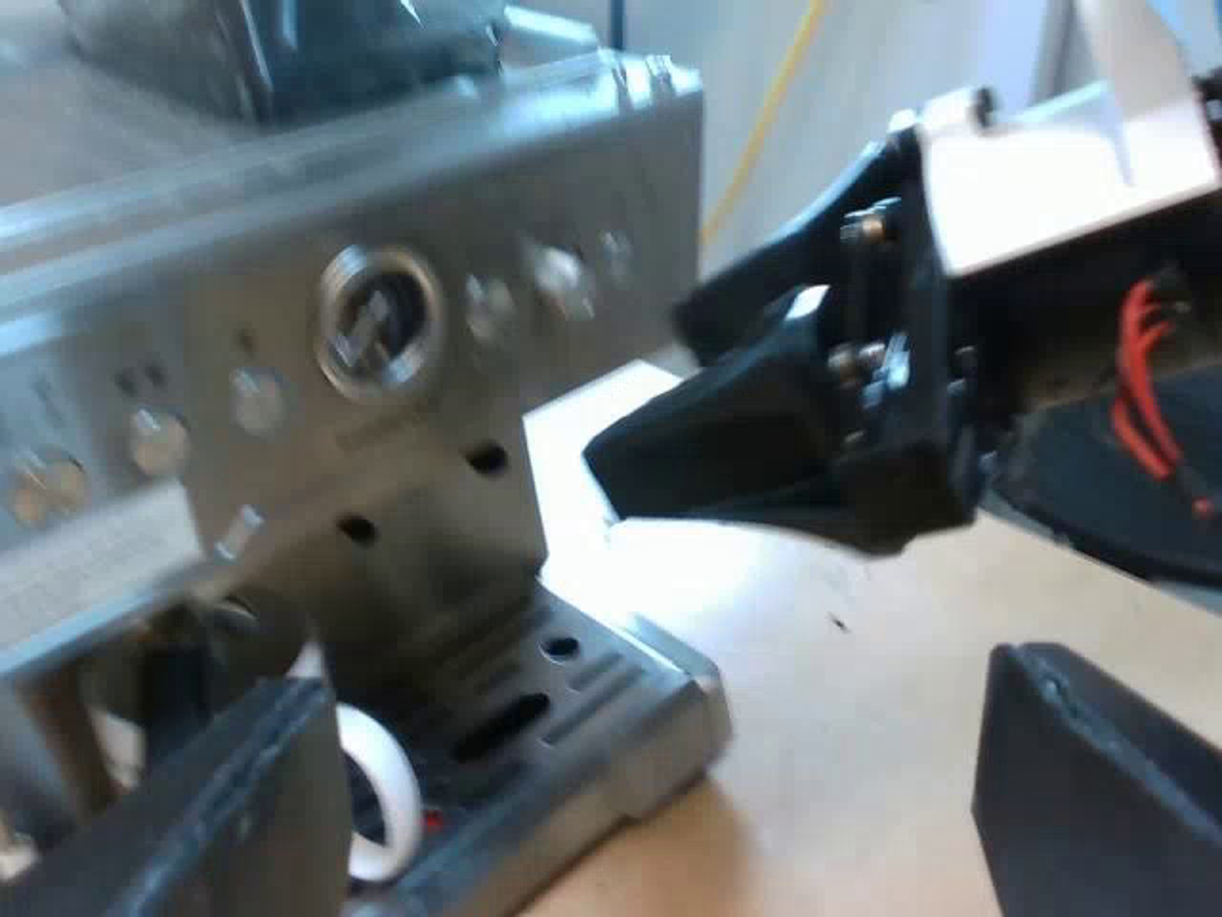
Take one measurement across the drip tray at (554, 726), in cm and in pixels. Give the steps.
Real size: about 11.5 cm
Edge pixels: (437, 658), (578, 855)
Size in the image = sqrt((578 - 437)^2 + (855 - 658)^2) = 242 px
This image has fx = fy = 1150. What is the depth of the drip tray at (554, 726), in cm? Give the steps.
Depth = focal length * real size / size in the image = 1150 * 11.5 / 242 = 54.6 cm
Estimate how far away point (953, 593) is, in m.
0.699
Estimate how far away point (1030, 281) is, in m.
0.224
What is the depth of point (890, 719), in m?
0.610
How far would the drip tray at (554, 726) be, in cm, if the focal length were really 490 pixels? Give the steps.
Depth = focal length * real size / size in the image = 490 * 11.5 / 242 = 23.3 cm
